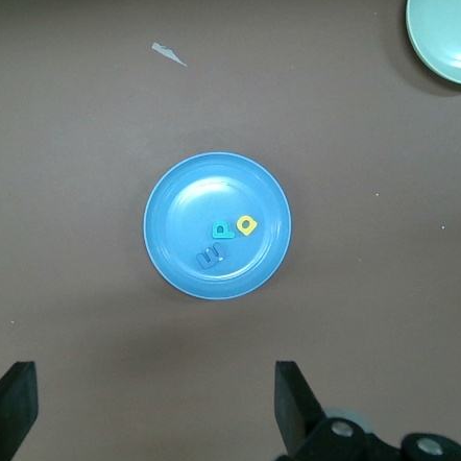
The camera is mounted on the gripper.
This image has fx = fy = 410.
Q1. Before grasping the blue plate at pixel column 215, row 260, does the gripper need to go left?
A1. no

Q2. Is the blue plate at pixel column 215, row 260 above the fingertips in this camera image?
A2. yes

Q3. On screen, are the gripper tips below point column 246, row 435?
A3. no

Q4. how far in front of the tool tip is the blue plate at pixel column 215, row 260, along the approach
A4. approx. 389 mm

